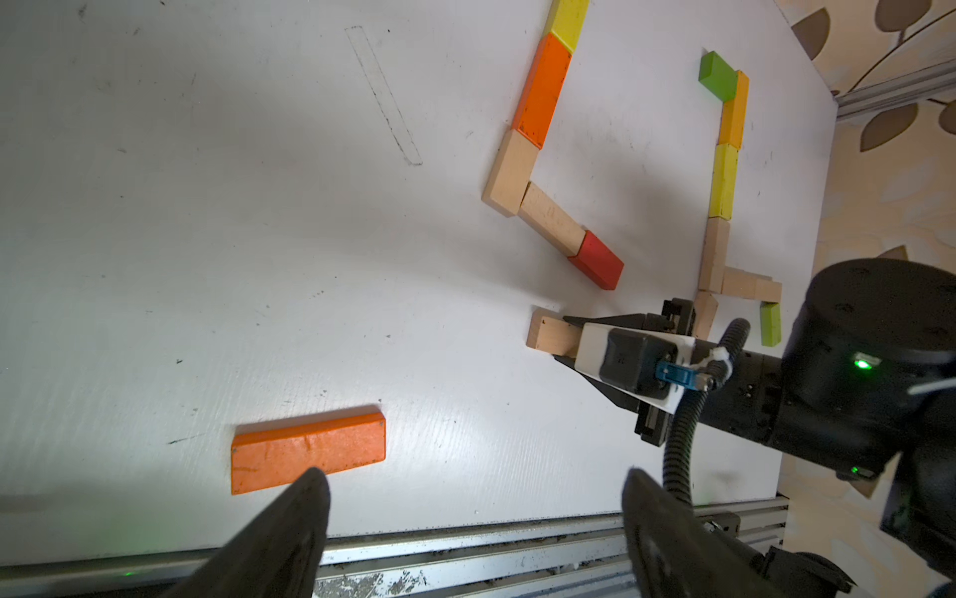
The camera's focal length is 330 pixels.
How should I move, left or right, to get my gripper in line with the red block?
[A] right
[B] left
A
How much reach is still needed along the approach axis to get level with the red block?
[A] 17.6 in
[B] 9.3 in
B
